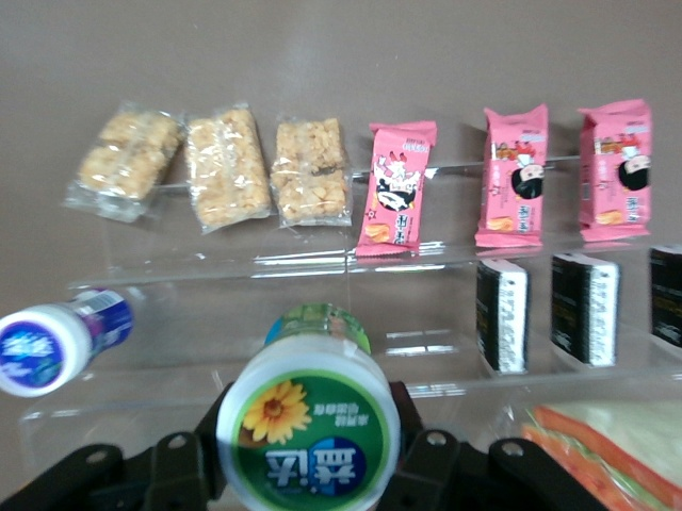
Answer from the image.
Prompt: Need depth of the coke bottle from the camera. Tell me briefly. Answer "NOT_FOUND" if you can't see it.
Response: NOT_FOUND

Prompt: How far back from the lens is the green gum? Use a full sentence. Answer "NOT_FOUND" if you can't see it.
Response: Seen from the camera, the green gum lies at a depth of 11.8cm.

